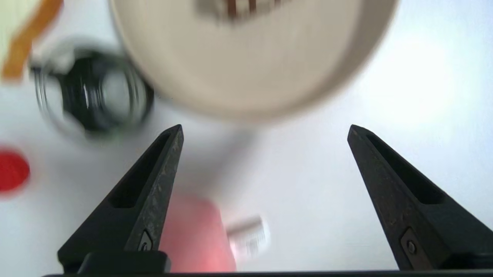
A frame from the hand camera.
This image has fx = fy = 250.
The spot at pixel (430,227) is 16.5 centimetres above the table.
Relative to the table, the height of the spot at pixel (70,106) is 3.8 centimetres.
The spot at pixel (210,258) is 4.8 centimetres above the table.
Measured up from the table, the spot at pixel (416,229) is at 16.0 centimetres.
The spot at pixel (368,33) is 1.6 centimetres above the table.
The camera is 23.2 centimetres above the table.
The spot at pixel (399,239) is 15.1 centimetres above the table.
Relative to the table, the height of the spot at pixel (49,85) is 3.8 centimetres.
